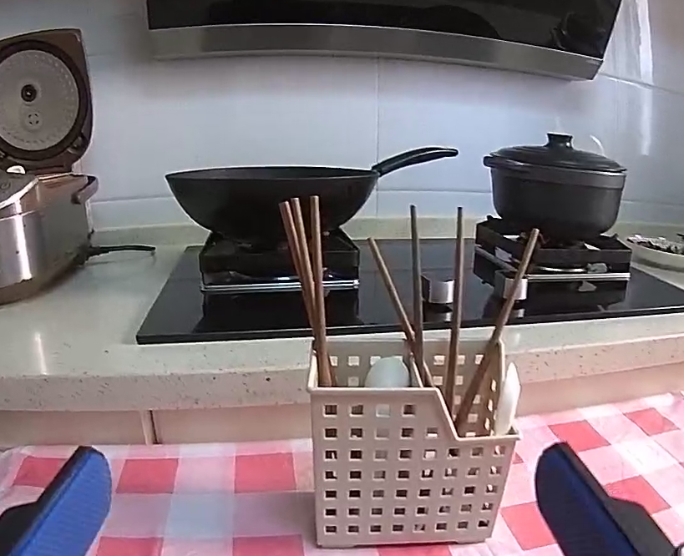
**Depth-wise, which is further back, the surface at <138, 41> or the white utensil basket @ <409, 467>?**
The surface at <138, 41> lies farther out.

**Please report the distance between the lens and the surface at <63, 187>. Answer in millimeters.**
714 mm, roughly.

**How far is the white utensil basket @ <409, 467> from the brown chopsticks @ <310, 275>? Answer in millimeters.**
Around 154 mm, point to point.

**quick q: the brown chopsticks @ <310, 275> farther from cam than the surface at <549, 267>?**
No.

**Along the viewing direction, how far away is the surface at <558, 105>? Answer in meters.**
About 1.072 m.

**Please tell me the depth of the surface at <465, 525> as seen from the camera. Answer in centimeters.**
Maybe 36.0 cm.

